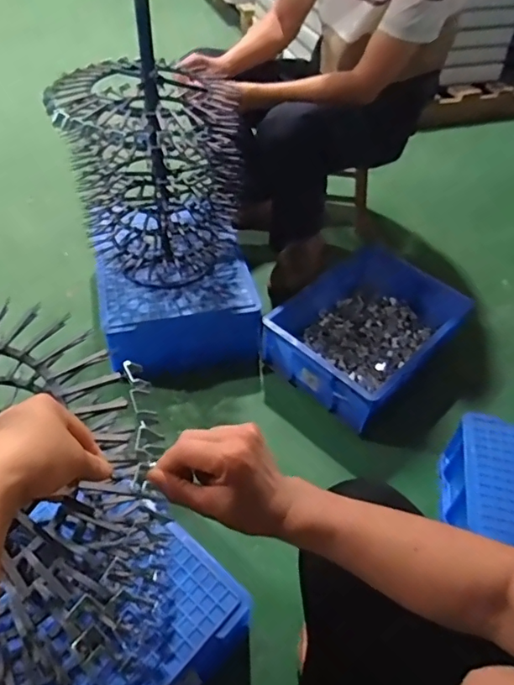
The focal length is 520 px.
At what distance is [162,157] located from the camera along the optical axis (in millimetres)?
923

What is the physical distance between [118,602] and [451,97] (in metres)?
1.91

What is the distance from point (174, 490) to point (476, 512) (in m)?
0.58

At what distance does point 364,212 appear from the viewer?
4.958ft

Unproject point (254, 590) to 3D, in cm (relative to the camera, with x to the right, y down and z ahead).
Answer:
(-0.5, 39.8, 82.8)

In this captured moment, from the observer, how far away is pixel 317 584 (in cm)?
54.6

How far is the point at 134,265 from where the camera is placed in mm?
1107

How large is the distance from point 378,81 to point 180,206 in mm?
499

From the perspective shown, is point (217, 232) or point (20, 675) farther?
point (217, 232)

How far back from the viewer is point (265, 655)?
79.6 cm

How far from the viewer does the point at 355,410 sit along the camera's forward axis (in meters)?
1.03

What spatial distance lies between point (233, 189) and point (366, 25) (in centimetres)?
43.3

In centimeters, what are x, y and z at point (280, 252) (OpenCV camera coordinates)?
(6.1, -23.9, 136.8)

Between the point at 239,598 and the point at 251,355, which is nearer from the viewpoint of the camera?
the point at 239,598

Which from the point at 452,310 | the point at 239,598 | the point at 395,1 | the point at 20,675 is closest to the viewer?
the point at 20,675

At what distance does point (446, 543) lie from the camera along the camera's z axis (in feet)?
1.40

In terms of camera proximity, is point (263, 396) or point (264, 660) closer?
point (264, 660)

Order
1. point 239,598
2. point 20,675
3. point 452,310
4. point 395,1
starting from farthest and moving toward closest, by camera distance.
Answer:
point 452,310
point 395,1
point 239,598
point 20,675

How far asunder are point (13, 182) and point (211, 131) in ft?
3.54

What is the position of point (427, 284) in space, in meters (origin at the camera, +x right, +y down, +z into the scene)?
(0.391, -0.132, 1.186)

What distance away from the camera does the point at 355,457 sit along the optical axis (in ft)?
3.41

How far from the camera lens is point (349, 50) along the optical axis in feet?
3.67

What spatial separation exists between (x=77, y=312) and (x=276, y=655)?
2.869 feet
